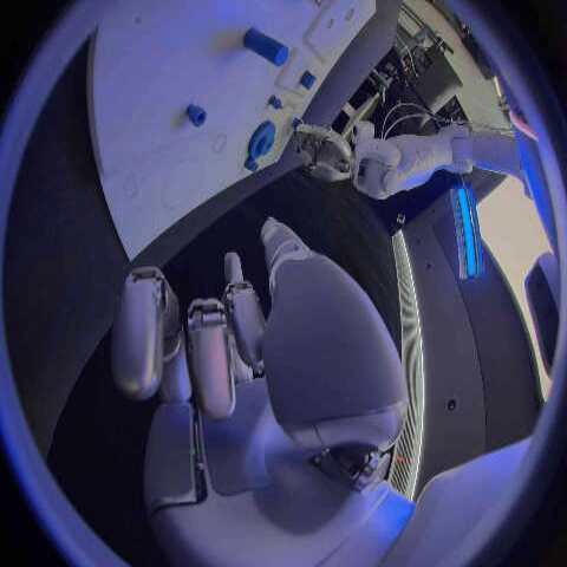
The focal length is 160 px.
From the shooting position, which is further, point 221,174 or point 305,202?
point 305,202

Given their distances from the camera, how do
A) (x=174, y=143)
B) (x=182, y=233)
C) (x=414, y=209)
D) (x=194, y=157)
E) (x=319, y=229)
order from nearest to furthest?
(x=174, y=143) < (x=194, y=157) < (x=182, y=233) < (x=319, y=229) < (x=414, y=209)

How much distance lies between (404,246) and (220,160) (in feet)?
8.919

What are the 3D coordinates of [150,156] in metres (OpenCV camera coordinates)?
(-0.112, -0.089, 0.095)

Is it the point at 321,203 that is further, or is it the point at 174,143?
the point at 321,203

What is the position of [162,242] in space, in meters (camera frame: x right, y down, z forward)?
(-0.186, -0.052, 0.211)

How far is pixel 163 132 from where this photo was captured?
9.0 centimetres

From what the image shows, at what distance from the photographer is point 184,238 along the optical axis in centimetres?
26.5

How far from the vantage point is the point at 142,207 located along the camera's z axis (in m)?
0.122

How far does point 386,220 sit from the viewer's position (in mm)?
2143

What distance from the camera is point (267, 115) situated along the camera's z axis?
0.201 m

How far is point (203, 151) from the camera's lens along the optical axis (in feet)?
0.504

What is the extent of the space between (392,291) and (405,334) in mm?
495

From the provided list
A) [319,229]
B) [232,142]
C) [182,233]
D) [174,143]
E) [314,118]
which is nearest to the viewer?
[174,143]

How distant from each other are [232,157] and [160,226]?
13.6 cm

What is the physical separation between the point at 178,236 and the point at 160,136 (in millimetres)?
177

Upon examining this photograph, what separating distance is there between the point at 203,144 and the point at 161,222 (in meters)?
0.096

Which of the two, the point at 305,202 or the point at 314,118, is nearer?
the point at 314,118

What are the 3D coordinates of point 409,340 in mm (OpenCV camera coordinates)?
(1353, 477, 1277)

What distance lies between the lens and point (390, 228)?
2169 millimetres

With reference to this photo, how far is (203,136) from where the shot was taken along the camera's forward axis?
136 millimetres

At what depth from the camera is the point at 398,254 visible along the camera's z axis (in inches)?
78.70

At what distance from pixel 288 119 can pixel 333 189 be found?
5.443ft
